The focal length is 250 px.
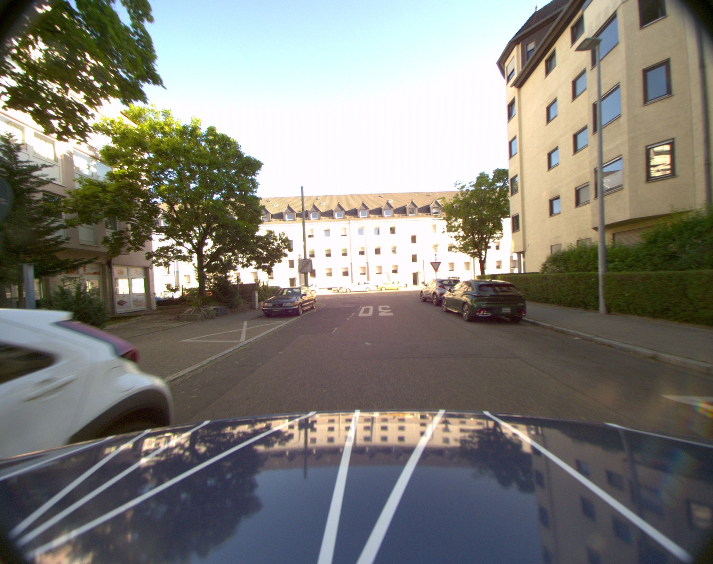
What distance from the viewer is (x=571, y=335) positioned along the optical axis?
21.9 ft

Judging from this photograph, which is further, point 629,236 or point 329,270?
point 329,270

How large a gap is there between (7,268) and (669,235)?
21709mm

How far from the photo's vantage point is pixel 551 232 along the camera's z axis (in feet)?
48.7

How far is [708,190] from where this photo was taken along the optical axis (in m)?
7.69

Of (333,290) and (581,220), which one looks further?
(333,290)

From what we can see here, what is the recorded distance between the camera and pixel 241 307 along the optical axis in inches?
557

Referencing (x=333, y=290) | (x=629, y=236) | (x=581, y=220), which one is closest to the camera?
(x=629, y=236)

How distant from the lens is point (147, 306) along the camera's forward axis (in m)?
18.2

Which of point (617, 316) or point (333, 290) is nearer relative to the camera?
point (617, 316)

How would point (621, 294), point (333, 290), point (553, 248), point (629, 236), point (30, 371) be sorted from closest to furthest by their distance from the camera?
point (30, 371)
point (621, 294)
point (629, 236)
point (553, 248)
point (333, 290)

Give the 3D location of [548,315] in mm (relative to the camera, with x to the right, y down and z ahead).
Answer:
(7126, 1151, 9350)

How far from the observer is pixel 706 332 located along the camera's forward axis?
5601 millimetres

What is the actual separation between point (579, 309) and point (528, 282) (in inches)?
117

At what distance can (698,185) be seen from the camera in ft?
26.1

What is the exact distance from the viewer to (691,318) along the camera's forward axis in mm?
5854

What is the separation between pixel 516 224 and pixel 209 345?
66.6 feet

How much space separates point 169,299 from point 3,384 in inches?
799

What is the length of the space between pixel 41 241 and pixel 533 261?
986 inches

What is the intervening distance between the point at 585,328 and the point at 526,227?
12441 millimetres

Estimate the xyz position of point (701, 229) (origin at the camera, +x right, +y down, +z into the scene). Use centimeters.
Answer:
(893, -143, 651)

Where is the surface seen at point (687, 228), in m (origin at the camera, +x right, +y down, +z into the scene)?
(8.93, -1.53, 6.79)

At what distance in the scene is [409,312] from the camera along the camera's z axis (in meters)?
12.3
